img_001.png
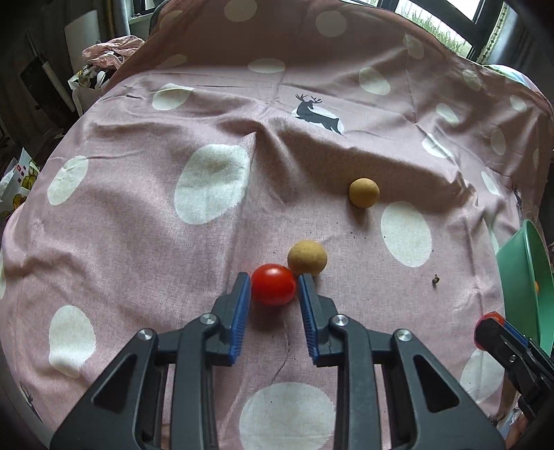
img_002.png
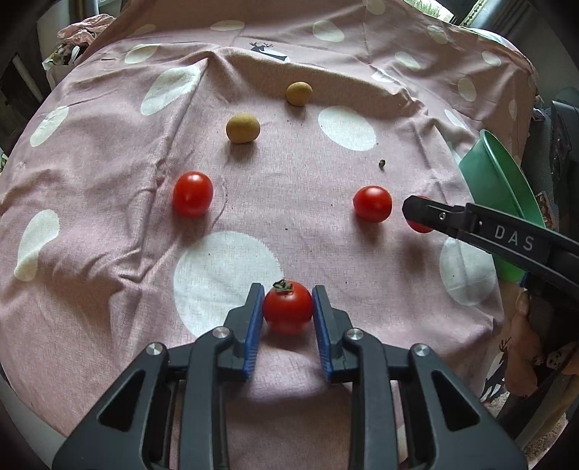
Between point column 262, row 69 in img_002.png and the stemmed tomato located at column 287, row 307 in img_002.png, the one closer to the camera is the stemmed tomato located at column 287, row 307 in img_002.png.
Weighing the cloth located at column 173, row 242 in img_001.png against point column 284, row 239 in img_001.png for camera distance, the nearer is the cloth located at column 173, row 242 in img_001.png.
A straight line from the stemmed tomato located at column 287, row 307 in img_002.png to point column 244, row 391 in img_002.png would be 46 millimeters long.
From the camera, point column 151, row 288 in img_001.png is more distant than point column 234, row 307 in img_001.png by 29 millimeters.
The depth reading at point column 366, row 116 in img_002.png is 222 millimeters.
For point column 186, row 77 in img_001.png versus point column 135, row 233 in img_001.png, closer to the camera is point column 135, row 233 in img_001.png.
